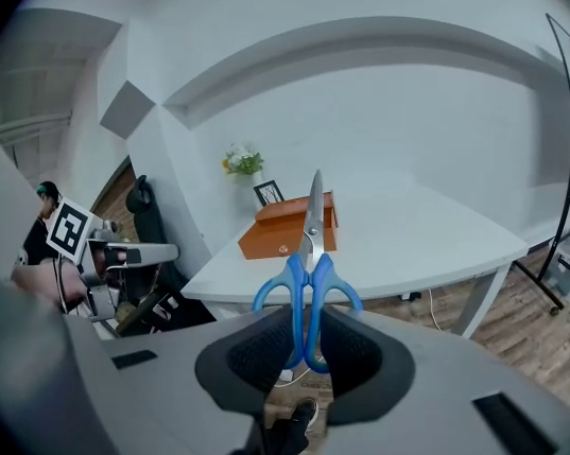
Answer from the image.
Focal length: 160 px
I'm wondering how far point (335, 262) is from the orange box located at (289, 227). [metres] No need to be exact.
0.24 m
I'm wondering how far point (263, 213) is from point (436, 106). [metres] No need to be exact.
0.97 m
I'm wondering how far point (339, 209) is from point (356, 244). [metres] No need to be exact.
0.26 m
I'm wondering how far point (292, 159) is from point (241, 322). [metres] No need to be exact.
0.80 m
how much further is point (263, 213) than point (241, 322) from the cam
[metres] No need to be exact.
0.46 m
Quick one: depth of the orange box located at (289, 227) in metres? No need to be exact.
0.52 m
